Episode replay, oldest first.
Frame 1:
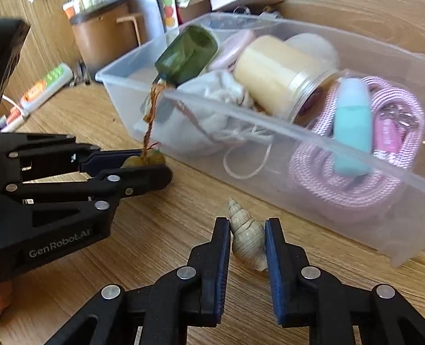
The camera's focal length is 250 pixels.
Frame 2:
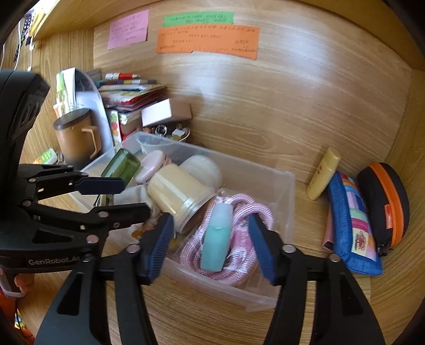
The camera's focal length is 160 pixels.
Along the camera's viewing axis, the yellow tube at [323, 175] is 237 mm out.
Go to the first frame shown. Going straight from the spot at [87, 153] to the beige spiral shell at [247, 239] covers 126 mm.
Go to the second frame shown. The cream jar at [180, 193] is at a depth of 173 mm.
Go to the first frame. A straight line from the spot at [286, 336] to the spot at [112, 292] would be 96 mm long.
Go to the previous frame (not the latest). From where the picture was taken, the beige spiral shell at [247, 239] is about 115 mm away.
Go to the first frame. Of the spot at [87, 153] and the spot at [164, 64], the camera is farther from the spot at [164, 64].
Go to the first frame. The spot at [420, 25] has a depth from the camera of 177 mm.
